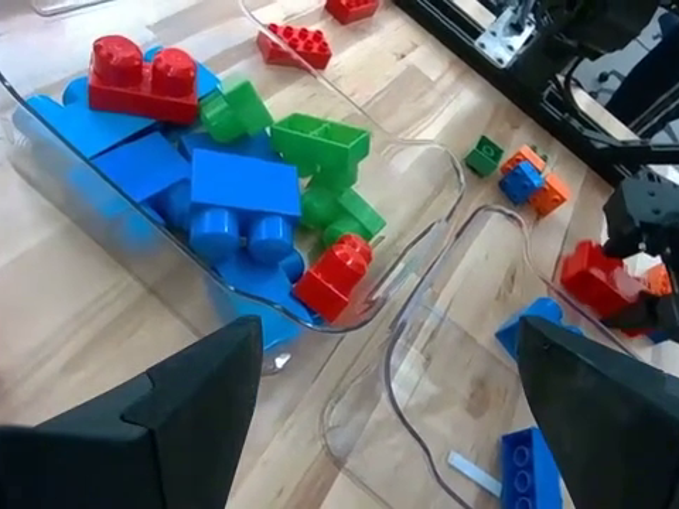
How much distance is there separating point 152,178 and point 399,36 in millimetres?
409

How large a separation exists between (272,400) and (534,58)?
0.52m

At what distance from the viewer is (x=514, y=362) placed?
36.9 centimetres

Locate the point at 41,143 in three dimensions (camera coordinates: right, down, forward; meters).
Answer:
(-0.159, -0.059, 0.247)

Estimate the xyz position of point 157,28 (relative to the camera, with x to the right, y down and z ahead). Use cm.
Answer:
(-15.6, -19.4, 39.6)

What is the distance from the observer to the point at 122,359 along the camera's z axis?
0.26 metres

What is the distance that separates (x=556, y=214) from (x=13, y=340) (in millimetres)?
498

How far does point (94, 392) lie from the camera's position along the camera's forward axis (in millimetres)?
243

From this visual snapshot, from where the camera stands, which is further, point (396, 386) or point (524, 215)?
point (524, 215)

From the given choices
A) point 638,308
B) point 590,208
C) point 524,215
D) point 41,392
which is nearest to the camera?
point 41,392

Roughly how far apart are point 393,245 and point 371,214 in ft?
0.19

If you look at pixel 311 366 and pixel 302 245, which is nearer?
pixel 311 366

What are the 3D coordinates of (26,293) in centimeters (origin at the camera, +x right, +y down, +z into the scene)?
(-17.2, 2.1, 25.4)

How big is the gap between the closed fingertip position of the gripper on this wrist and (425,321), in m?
0.25

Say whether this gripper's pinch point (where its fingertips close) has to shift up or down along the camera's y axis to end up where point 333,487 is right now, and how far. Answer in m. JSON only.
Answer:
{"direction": "down", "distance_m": 0.116}

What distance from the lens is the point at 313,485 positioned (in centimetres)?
26.2

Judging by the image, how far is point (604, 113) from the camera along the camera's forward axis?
0.68m

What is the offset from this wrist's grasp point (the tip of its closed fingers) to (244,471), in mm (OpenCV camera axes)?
(-66, 99, 142)

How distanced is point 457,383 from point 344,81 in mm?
315

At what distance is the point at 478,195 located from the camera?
1.520 ft

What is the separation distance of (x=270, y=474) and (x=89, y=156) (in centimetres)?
20.9

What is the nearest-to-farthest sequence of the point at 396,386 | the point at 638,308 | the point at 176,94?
the point at 176,94, the point at 396,386, the point at 638,308

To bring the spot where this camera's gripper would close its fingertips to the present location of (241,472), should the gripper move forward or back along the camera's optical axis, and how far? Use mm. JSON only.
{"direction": "forward", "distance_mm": 142}

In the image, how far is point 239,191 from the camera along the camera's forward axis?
10.18 inches

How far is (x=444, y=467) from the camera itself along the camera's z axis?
0.981 ft

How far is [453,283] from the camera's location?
1.269 ft
